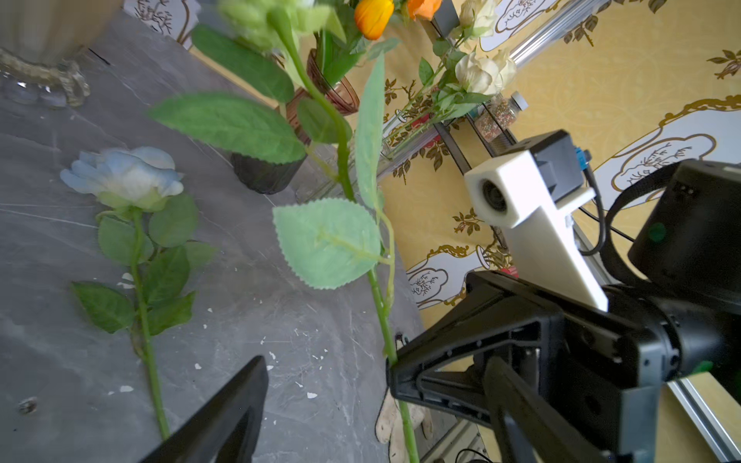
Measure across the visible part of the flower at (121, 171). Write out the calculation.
Actual size ≈ 5.4 cm
Endpoints: (121, 149), (121, 206)
Size in pixels = 206 - 149 = 57 px
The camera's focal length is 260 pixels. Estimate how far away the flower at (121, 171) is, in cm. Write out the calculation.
Depth = focal length × actual size / size in pixels = 260 × 5.4 / 57 = 24.6 cm
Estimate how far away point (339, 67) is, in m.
0.325
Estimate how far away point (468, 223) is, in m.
0.744
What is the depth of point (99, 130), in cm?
30.1
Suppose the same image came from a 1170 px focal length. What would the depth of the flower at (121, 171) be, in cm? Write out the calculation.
Depth = focal length × actual size / size in pixels = 1170 × 5.4 / 57 = 110.8 cm
